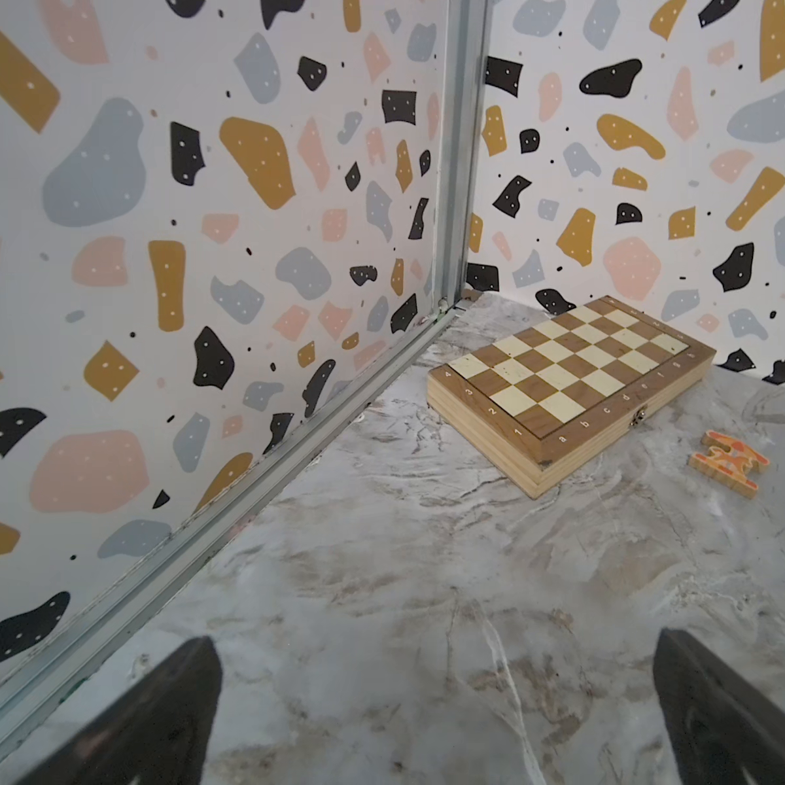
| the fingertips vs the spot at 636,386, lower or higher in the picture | lower |
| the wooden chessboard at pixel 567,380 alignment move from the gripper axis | right by 4.2 inches, down by 1.8 inches |
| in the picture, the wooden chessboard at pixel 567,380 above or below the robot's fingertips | above |
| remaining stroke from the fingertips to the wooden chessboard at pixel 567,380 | 10.3 inches |
